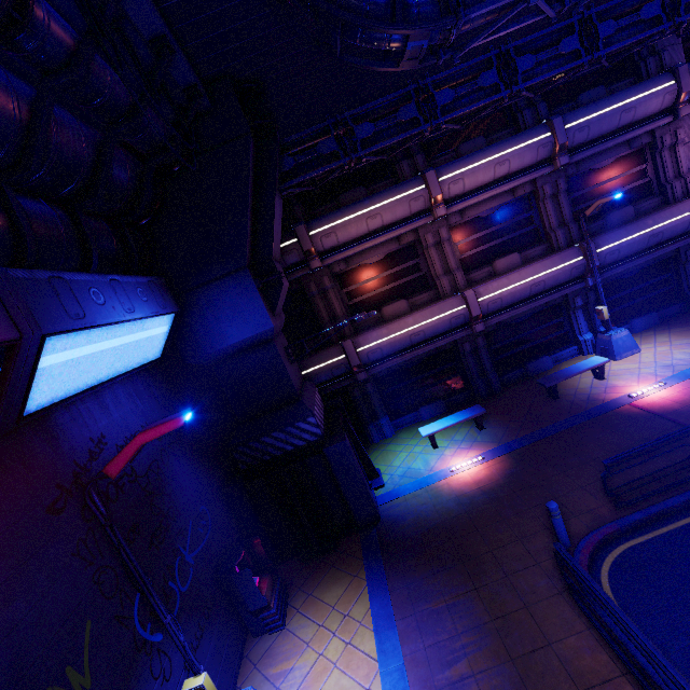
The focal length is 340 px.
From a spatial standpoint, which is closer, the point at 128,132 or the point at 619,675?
the point at 619,675

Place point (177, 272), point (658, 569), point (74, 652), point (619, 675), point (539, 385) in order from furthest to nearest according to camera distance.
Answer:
point (539, 385), point (177, 272), point (658, 569), point (619, 675), point (74, 652)

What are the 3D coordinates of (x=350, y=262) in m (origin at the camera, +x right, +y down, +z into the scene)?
(0.24, -3.34, 13.96)

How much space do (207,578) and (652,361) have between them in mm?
15733

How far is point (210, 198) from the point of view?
9.03m

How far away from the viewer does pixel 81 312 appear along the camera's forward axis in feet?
18.6

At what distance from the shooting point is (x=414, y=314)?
44.4 feet

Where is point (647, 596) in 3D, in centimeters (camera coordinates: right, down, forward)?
(539, 448, 614)

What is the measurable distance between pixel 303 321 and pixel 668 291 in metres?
16.0

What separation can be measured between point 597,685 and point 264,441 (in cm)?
830

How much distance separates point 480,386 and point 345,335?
6171 millimetres

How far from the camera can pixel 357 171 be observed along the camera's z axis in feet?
44.4

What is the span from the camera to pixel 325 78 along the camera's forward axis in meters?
10.4

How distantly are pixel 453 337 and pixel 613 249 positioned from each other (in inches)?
274

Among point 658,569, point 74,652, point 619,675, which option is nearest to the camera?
point 74,652

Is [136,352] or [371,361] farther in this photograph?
[371,361]

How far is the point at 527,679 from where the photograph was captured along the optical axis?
5.56 metres

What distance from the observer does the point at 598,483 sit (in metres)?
8.53

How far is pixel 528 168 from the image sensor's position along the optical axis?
13.1 meters

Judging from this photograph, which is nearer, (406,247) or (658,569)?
(658,569)

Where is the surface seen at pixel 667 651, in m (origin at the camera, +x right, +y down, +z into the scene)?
(5.03, 4.78, 5.38)

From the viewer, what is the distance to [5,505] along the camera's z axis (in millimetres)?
4531

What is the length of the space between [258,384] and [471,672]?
789cm
